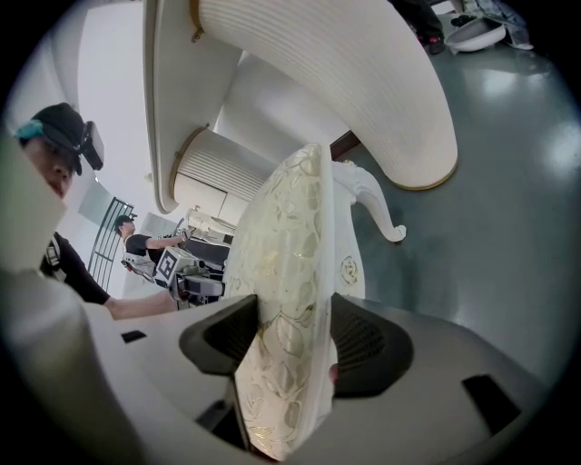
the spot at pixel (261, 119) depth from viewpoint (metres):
0.610
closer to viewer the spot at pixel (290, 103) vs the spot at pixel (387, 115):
spot at pixel (387, 115)
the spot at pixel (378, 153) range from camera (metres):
0.305
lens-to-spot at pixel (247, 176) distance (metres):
0.535
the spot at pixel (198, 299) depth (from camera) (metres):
0.240
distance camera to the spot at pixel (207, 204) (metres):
0.535
